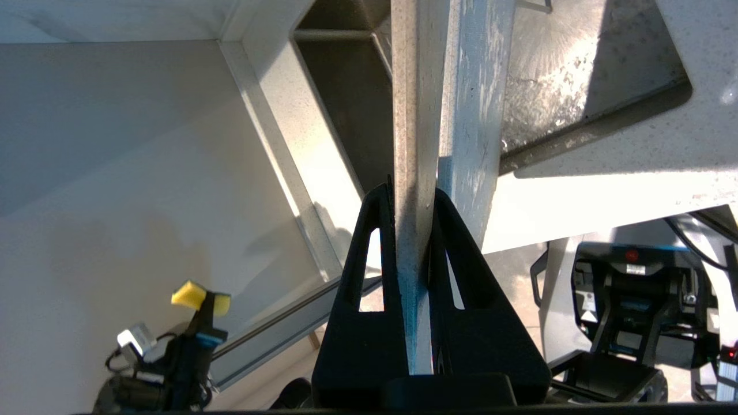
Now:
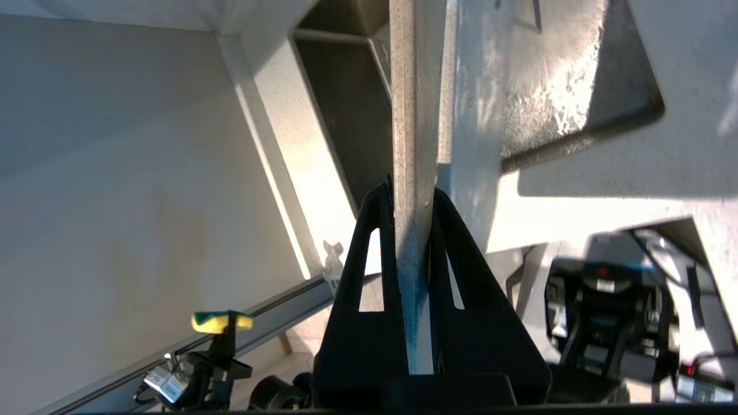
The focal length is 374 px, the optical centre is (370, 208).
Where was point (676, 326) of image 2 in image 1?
[714, 308]
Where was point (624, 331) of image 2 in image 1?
[658, 316]
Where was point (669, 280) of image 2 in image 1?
[704, 260]
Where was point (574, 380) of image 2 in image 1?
[607, 367]
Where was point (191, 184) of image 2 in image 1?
[204, 196]
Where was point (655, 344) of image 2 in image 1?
[693, 327]
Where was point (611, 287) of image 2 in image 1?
[642, 270]
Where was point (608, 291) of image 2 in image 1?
[639, 275]
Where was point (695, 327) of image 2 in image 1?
[735, 308]
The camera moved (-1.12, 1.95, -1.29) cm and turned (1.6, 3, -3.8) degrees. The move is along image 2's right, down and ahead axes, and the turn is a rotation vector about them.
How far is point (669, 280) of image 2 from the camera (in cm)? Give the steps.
Match in image 1: (704, 260)
Lens distortion: small
Without the rotation = (704, 260) rotated by (-1.6, -3, 3.8) degrees = (668, 289)
Disparity in y = 289 - 280 = 9 px, too small to triangulate
Depth ≈ 90.0 cm
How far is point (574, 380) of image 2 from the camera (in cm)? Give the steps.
Match in image 1: (607, 367)
Lens distortion: small
Without the rotation = (607, 367) rotated by (-1.6, -3, 3.8) degrees = (572, 389)
Disparity in y = 389 - 380 = 9 px, too small to triangulate
Depth ≈ 83.7 cm
